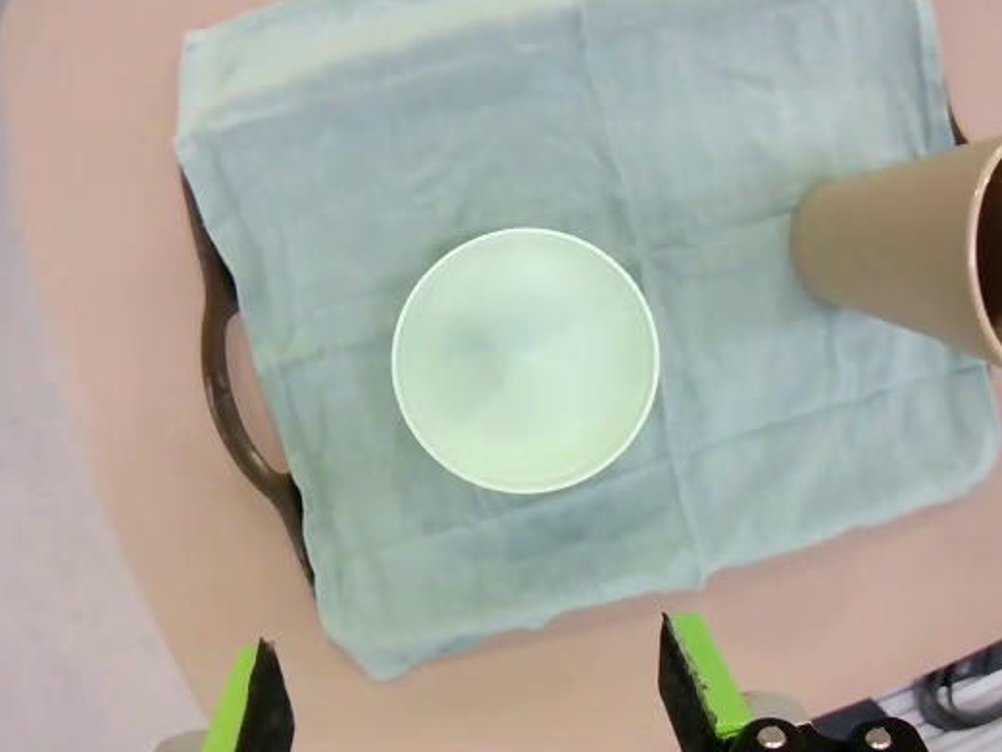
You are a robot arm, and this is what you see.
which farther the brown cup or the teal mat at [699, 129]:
the teal mat
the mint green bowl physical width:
11.5 cm
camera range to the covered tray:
31.7 cm
